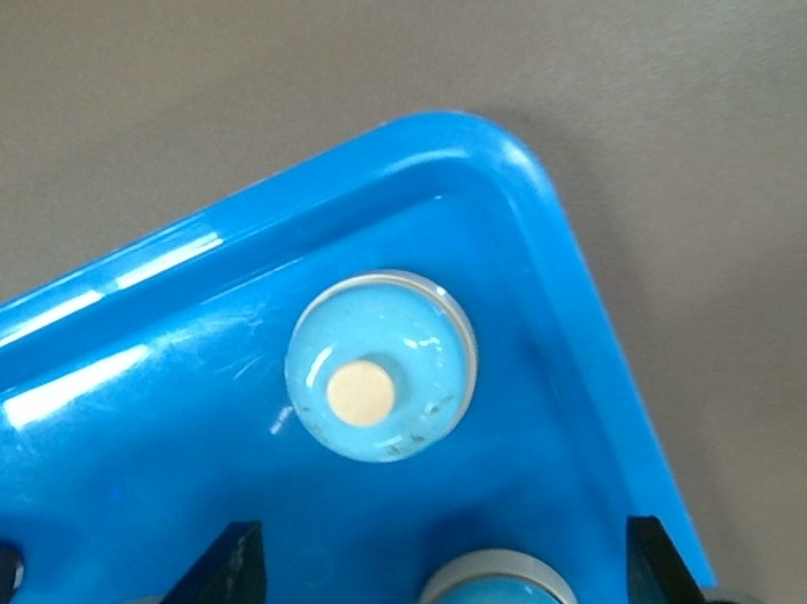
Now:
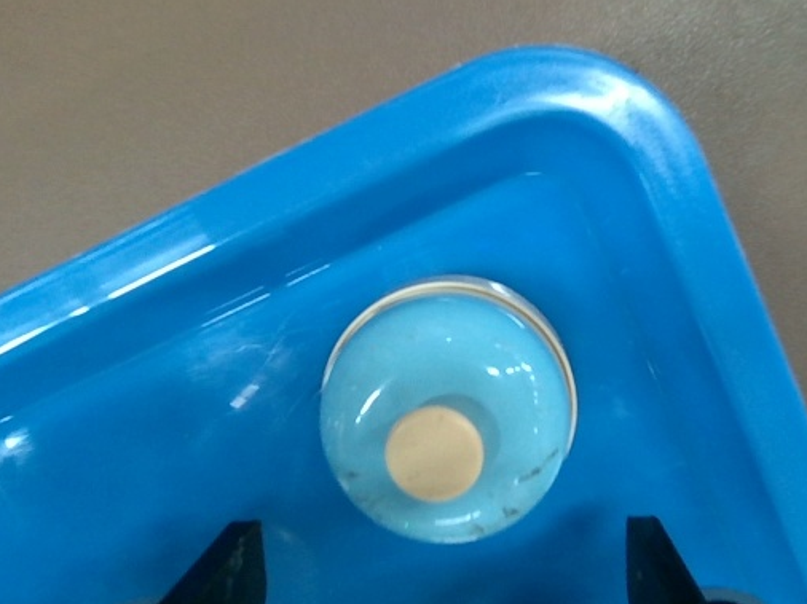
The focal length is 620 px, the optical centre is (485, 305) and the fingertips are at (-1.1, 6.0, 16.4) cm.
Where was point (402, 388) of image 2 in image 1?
[341, 349]
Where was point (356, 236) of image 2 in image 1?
[317, 239]
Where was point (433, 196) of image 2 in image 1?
[374, 211]
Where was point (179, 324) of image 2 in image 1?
[186, 301]
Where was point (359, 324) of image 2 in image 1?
[316, 303]
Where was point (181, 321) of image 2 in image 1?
[188, 299]
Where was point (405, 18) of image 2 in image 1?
[357, 77]
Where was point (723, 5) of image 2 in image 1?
[590, 74]
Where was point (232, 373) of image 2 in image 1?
[224, 339]
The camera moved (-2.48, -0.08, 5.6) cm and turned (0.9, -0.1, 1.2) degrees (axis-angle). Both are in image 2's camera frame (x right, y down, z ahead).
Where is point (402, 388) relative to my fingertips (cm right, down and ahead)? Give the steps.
Match in image 1: (341, 349)
Lens distortion: small
Without the rotation = (341, 349) rotated by (-0.9, 0.1, -1.2) degrees = (343, 362)
Parallax in x = 343 - 402 = -59 px
Pixels from centre = 343 - 485 = -142 px
Depth = (focal length * move right - pixels from centre * move ahead) / parallax = (620 * (-2.48) - (-142) * 5.6) / (-59) = (-1537.6 - (-795.2)) / (-59) = -742.4 / (-59) = 12.6 cm
Right of the camera = (x - centre x) * depth / focal length = (402 - 485) * 12.6 / 620 = -1.7 cm
Down from the camera = (y - centre y) * depth / focal length = (388 - 305) * 12.6 / 620 = 1.7 cm
Offset = (right, down, depth) - fingertips = (-1.7, 1.7, 12.6) - (-1.1, 6.0, 16.4) = (-0.6, -4.3, -3.8) cm
Between the fingers? no
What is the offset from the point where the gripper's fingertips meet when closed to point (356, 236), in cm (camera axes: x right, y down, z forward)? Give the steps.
Match in image 1: (317, 239)
Lens distortion: small
Without the rotation = (317, 239) rotated by (-0.9, 0.1, -1.2) degrees = (317, 252)
Parallax in x = 317 - 356 = -39 px
Pixels from centre = 317 - 485 = -168 px
Depth = (focal length * move right - pixels from centre * move ahead) / parallax = (620 * (-2.48) - (-168) * 5.6) / (-39) = (-1537.6 - (-940.8)) / (-39) = -596.8 / (-39) = 15.3 cm
Right of the camera = (x - centre x) * depth / focal length = (356 - 485) * 15.3 / 620 = -3.2 cm
Down from the camera = (y - centre y) * depth / focal length = (236 - 305) * 15.3 / 620 = -1.7 cm
Offset = (right, down, depth) - fingertips = (-3.2, -1.7, 15.3) - (-1.1, 6.0, 16.4) = (-2.1, -7.7, -1.1) cm
Between the fingers? no
